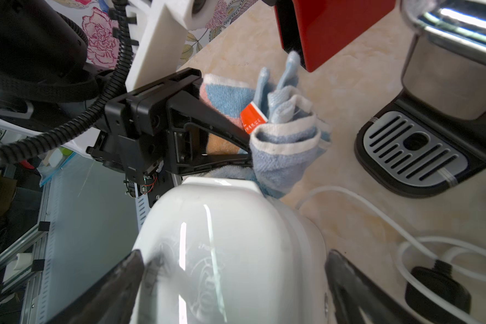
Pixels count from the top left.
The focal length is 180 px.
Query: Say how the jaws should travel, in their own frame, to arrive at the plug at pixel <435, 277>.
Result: right: 203 mm, down: 96 mm, forward: 56 mm
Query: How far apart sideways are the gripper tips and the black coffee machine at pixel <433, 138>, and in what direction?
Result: right: 252 mm
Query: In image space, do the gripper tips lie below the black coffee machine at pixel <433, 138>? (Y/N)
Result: Y
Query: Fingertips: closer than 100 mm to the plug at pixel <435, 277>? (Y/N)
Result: N
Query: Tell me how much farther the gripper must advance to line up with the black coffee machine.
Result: 160 mm
